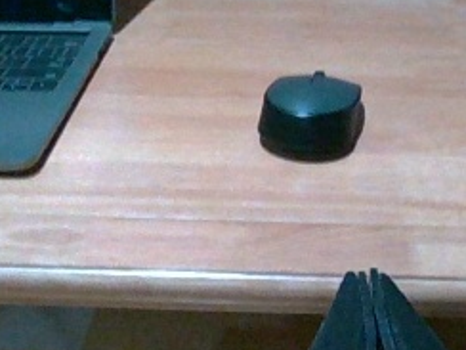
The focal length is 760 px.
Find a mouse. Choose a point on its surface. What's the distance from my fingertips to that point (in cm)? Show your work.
Where the fingertips would meet: pixel (345, 295), depth ~ 10.0 cm
Mouse: pixel (312, 119), depth ~ 43.7 cm
Ahead = object depth - fingertip depth = 43.7 - 10.0 = 33.7 cm
Right of the fingertips ~ 0.7 cm
Down from the fingertips ~ -2.5 cm
Straight-line distance = sqrt(ahead**2 + right**2 + down**2) = sqrt(33.7**2 + 0.7**2 + (-2.5)**2) = 33.8 cm
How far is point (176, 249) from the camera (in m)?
0.372
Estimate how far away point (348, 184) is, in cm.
42.6
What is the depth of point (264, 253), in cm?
37.1
